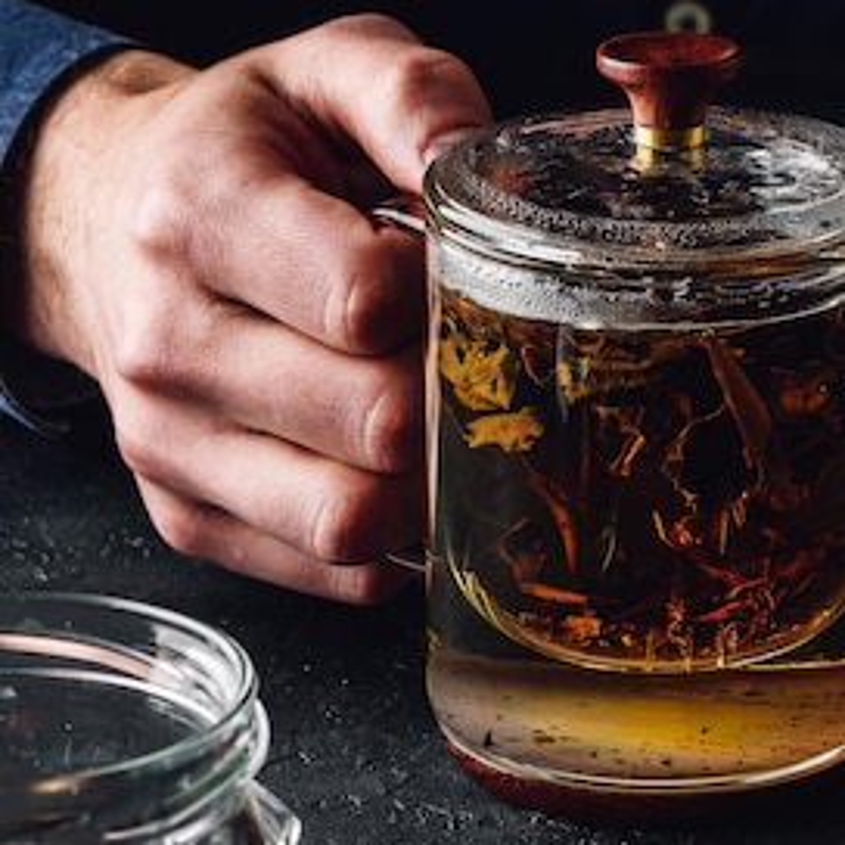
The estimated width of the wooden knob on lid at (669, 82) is 2.2 centimetres.
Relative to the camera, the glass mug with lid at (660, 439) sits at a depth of 69.2 centimetres.
